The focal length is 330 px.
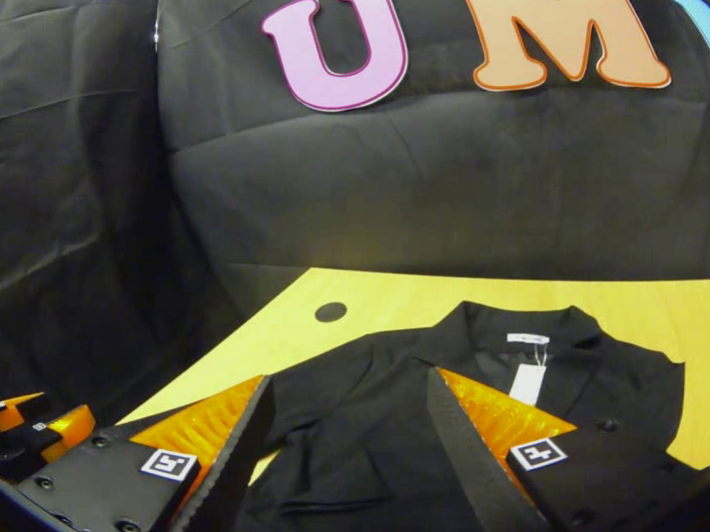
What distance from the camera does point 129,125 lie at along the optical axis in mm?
676

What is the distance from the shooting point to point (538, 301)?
44.0 cm

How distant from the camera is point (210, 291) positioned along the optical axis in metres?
0.989

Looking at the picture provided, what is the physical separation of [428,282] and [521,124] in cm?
34.5

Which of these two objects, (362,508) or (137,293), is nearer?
(362,508)

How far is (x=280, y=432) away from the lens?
0.310m

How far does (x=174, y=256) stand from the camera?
2.887 ft

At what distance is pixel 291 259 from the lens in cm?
78.0

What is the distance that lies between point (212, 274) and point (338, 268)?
1.552 ft

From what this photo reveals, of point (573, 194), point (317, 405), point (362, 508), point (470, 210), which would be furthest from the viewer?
point (470, 210)

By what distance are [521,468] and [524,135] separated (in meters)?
0.514

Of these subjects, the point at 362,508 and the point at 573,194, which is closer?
the point at 362,508

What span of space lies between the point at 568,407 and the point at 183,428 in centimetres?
33.3

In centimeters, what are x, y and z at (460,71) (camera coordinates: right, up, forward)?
(17.1, 34.8, 41.8)

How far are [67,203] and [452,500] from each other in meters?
0.963

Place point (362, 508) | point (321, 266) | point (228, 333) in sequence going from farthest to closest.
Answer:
1. point (228, 333)
2. point (321, 266)
3. point (362, 508)

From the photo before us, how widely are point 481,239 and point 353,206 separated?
0.255 meters

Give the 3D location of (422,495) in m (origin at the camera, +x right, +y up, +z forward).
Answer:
(0.061, -0.223, 0.212)

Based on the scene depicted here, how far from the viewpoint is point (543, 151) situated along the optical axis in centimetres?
42.3

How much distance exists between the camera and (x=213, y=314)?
1.010m

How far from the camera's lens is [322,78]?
52.6 cm

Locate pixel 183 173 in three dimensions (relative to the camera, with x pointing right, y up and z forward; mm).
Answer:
(-484, 302, 811)
